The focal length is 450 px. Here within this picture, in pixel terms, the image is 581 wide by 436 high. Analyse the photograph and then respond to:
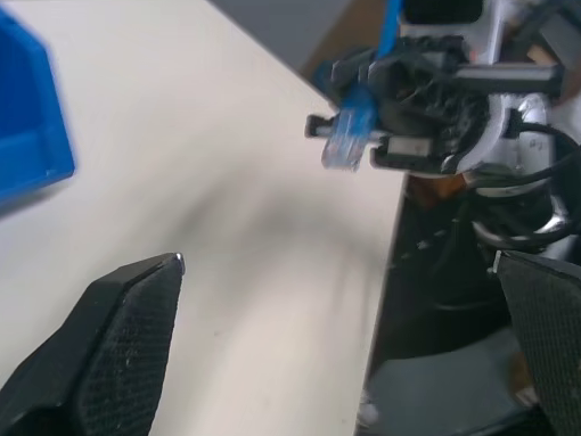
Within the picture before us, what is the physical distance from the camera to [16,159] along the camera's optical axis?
8.04 inches

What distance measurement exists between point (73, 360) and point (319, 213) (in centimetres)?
34.4

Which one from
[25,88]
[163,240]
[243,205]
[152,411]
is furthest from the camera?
[243,205]

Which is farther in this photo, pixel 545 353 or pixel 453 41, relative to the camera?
pixel 453 41

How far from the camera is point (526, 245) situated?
32.4 centimetres

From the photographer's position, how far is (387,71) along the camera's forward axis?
0.586 ft

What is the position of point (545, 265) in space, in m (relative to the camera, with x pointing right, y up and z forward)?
(0.050, -0.009, 0.085)

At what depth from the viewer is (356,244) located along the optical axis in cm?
40.4

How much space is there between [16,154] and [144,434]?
0.173 metres

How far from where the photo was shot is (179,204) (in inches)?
12.03

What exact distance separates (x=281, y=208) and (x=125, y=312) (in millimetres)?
302

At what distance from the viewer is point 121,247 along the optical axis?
254mm

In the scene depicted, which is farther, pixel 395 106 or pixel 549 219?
pixel 549 219

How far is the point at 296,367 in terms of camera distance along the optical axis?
0.884 feet

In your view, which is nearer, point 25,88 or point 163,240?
point 25,88

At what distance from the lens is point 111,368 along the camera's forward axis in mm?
65

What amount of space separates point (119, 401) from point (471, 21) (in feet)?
0.683

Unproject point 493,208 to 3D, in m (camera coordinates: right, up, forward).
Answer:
(0.152, 0.007, 0.329)

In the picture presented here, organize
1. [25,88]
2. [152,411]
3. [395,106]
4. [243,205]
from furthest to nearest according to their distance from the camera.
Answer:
[243,205] → [25,88] → [395,106] → [152,411]

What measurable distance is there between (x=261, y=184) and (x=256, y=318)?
0.134 m

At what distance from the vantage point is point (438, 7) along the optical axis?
0.668 feet

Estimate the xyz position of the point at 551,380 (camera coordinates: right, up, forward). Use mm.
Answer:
(47, -29, 78)

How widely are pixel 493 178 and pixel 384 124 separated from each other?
15.3 centimetres
